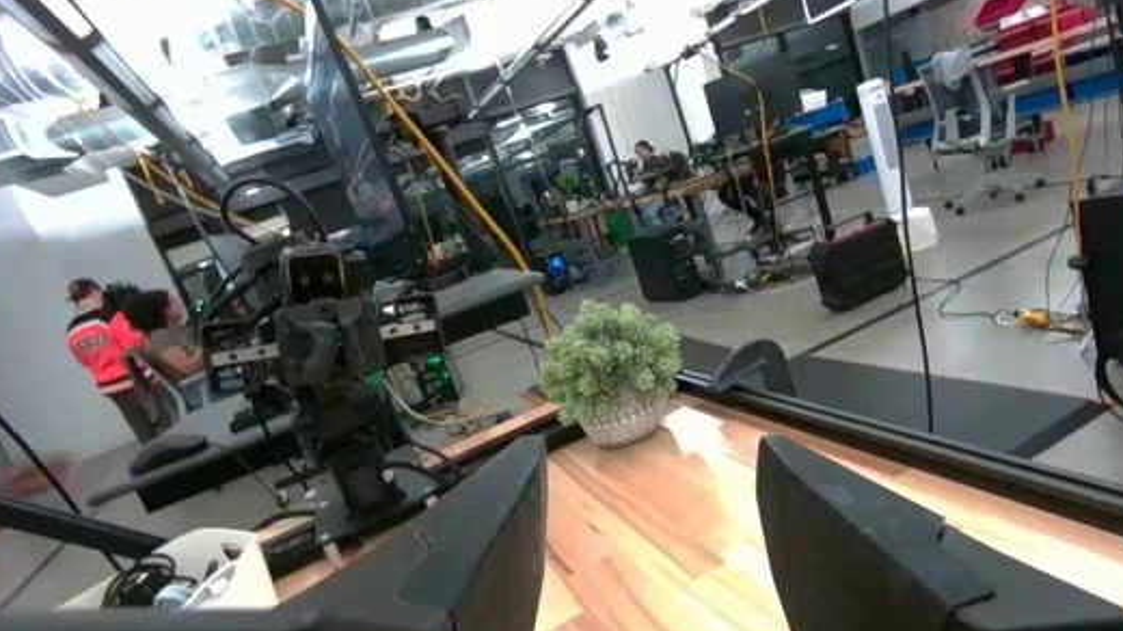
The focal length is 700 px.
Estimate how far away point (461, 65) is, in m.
4.931
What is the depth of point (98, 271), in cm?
455.4
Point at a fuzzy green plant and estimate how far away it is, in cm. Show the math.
Pixel: (612, 368)
Edge pixels: (549, 361), (679, 361)
Size in the image = 679 - 549 = 130 px
True size ≈ 13.1 cm
Distance = focal length * true size / size in the image = 700 * 13.1 / 130 = 70.5 cm
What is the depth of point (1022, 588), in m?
0.060
